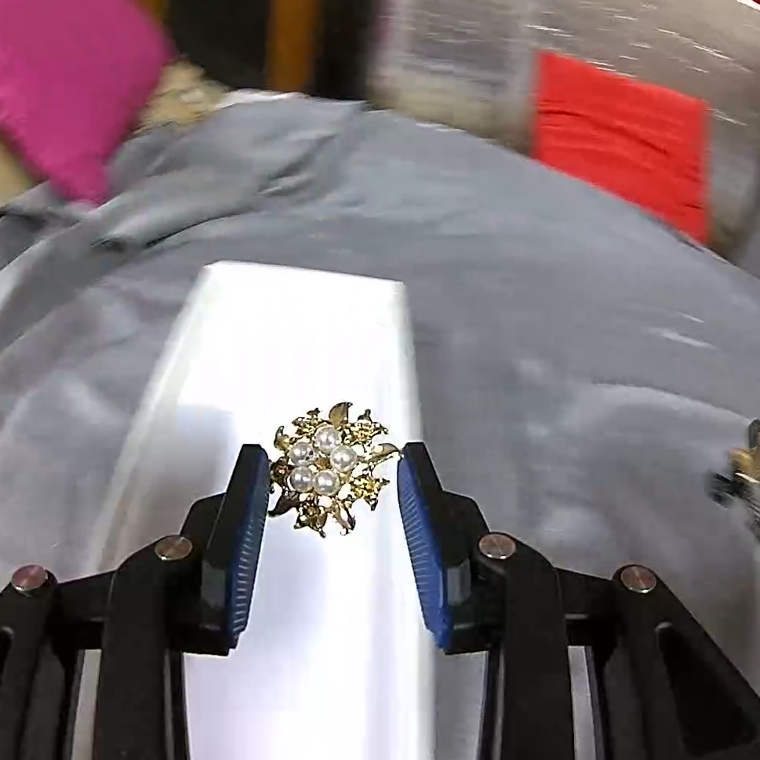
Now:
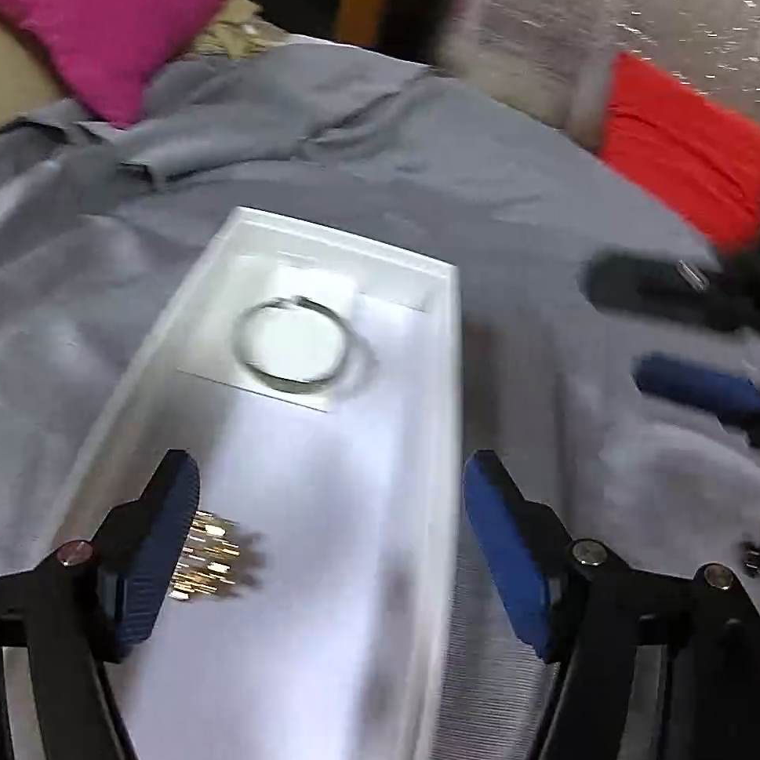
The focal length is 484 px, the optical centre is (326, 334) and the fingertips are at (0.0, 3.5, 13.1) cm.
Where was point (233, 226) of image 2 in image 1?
[207, 279]
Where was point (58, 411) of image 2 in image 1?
[84, 453]
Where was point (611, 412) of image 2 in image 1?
[558, 383]
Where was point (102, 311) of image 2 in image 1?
[106, 368]
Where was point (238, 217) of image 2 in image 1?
[210, 271]
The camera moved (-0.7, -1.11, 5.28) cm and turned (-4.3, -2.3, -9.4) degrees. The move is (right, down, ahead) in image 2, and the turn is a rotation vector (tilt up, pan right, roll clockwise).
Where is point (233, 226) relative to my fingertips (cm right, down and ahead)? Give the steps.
Same point in image 1: (207, 279)
Lens distortion: small
Without the rotation = (207, 279) rotated by (4.3, 2.3, 9.4) degrees = (240, 225)
Disparity in x = 240 - 233 = 7 px, too small to triangulate
Depth by eye ~ 27.5 cm
Right of the camera ~ -5.5 cm
Down from the camera ~ -6.4 cm
Offset = (right, down, depth) - fingertips = (-5.5, -6.4, 27.5) - (0.0, 3.5, 13.1) = (-5.5, -9.9, 14.4) cm
Is that point where the fingertips would close? no
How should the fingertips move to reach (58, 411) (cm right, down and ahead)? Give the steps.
Same point in image 1: (84, 453)
Lens distortion: noticeable, but triangulation still works here
Without the rotation = (84, 453) rotated by (4.3, 2.3, 9.4) degrees = (98, 375)
Disparity in x = 98 - 58 = 40 px
Pixels from centre = 98 - 326 = -228 px
Depth = (focal length * move right - pixels from centre * move ahead) / disparity = (484 * (-0.7) - (-228) * 5.28) / 40 = (-338.8 - (-1203.84)) / 40 = 865.04 / 40 = 21.6 cm
Right of the camera ~ -13.7 cm
Down from the camera ~ 3.9 cm
Offset = (right, down, depth) - fingertips = (-13.7, 3.9, 21.6) - (0.0, 3.5, 13.1) = (-13.7, 0.4, 8.5) cm
Is that point where the fingertips would close? no
